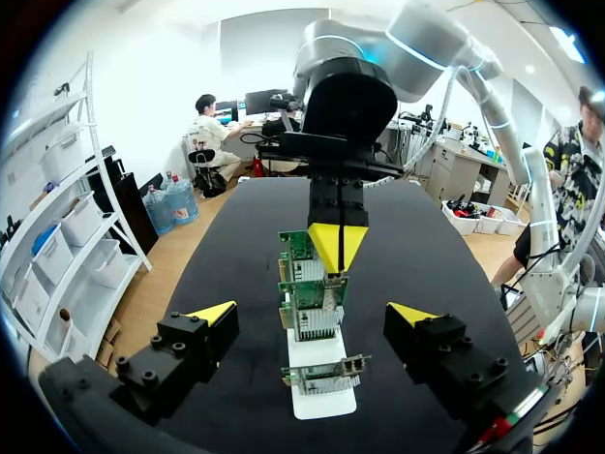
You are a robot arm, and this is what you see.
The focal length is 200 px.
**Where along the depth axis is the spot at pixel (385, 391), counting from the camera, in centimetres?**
Roughly 19.1 centimetres.

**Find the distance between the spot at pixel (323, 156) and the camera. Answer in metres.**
Roughly 0.164 metres.

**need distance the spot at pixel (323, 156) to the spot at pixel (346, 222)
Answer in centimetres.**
Roughly 5.9 centimetres.

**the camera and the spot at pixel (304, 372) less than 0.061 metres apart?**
No.

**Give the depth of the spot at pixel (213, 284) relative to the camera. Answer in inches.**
Roughly 14.0 inches.

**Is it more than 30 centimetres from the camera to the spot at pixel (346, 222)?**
No.

